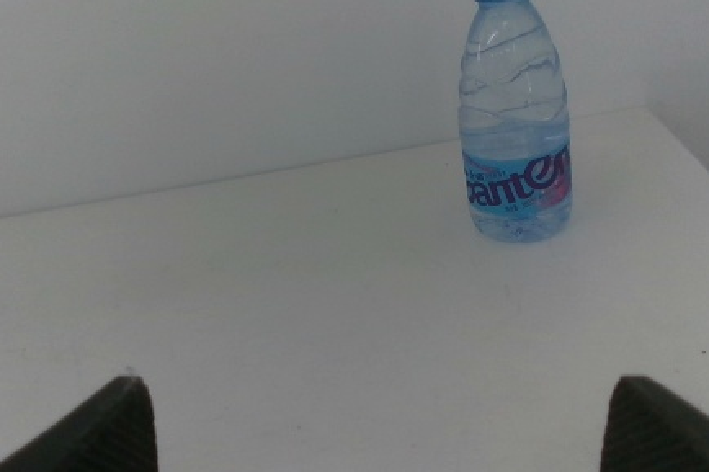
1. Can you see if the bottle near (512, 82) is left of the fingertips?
No.
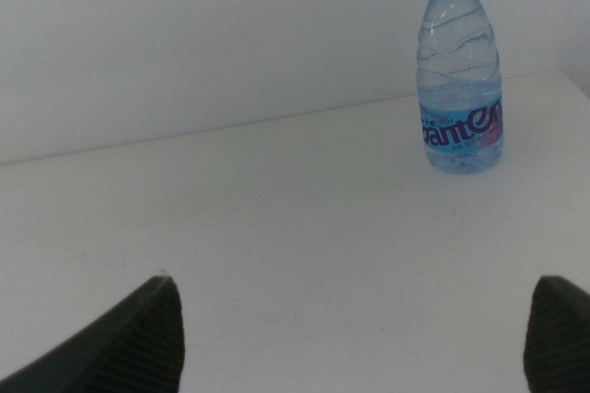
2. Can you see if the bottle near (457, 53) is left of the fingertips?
No.
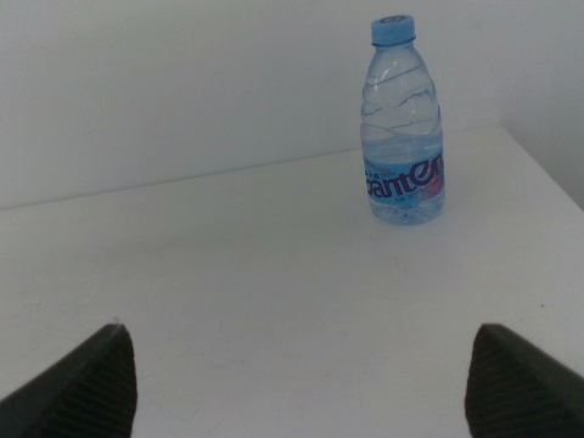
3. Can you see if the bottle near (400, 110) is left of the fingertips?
No.
